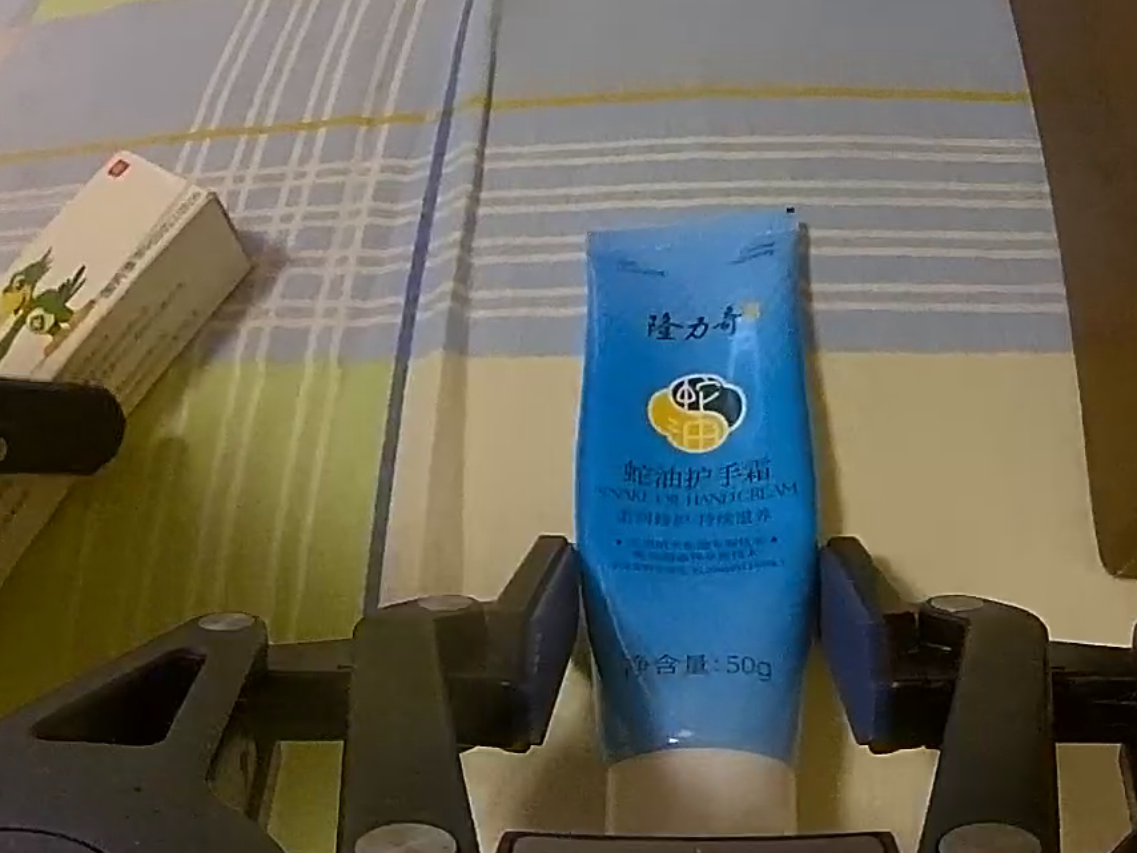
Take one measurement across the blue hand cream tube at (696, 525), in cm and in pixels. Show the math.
Actual size: about 3.5 cm
Opposite edges: (578, 528), (815, 522)
Apparent size = sqrt((815 - 578)^2 + (528 - 522)^2) = 237 px
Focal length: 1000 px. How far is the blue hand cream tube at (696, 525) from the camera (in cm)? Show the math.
Depth = focal length * actual size / apparent size = 1000 * 3.5 / 237 = 14.8 cm
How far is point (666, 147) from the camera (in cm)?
23.4
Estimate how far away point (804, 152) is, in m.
0.230
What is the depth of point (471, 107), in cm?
24.7
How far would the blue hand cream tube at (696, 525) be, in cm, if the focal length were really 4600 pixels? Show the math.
Depth = focal length * actual size / apparent size = 4600 * 3.5 / 237 = 67.9 cm
